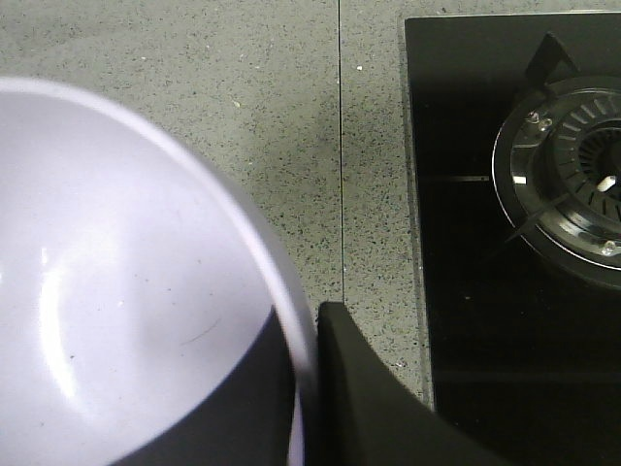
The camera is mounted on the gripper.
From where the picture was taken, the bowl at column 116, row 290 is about 15.5cm away.
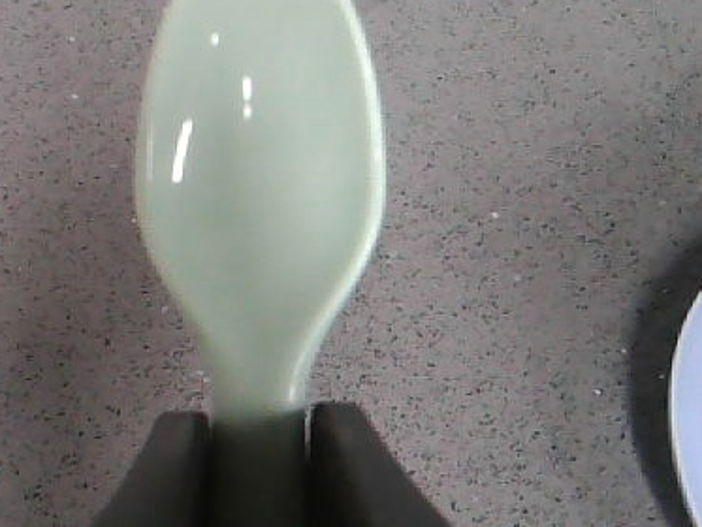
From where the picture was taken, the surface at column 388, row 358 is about 41.5cm away.
